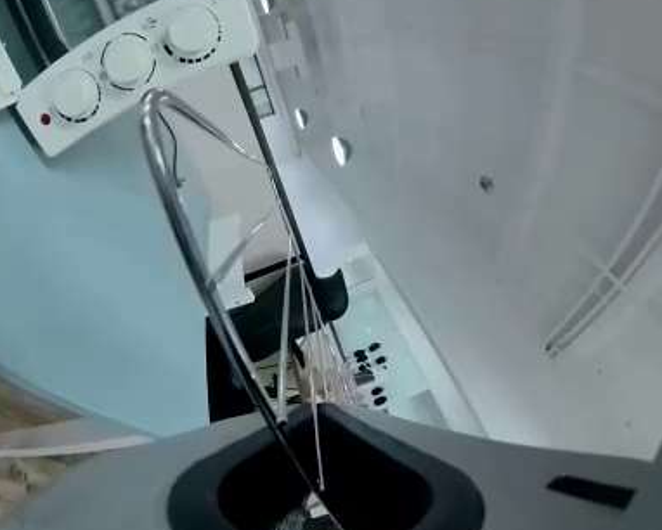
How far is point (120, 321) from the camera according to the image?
264mm

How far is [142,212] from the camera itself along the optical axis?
1.312ft

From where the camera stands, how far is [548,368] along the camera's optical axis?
2.526 m

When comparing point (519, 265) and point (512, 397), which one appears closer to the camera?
point (512, 397)

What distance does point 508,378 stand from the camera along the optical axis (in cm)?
261.2

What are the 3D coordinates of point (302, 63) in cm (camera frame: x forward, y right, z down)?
(524.1, -60.7, -475.1)

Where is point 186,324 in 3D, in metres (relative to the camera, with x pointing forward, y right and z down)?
(0.429, -0.264, 0.109)

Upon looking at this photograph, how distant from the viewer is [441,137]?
3.419 meters

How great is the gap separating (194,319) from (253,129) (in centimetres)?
64.7

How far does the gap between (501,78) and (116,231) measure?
11.316 feet

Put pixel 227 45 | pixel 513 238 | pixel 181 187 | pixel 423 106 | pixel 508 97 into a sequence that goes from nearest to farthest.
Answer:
pixel 227 45, pixel 181 187, pixel 508 97, pixel 513 238, pixel 423 106

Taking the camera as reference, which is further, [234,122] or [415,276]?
[415,276]

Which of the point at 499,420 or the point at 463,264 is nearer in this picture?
the point at 499,420

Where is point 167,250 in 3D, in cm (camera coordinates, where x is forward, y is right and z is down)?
(45.2, -31.7, -3.1)

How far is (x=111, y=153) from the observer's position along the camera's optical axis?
0.338 meters

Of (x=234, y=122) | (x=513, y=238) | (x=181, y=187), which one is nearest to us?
(x=181, y=187)

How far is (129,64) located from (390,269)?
3765 mm

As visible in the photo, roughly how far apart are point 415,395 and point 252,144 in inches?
191.41

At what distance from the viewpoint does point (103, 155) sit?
0.311 metres

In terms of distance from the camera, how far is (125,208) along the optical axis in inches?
13.68

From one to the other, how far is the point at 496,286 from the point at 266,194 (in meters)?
3.474

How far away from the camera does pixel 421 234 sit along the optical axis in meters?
4.018

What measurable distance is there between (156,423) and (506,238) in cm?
374.4
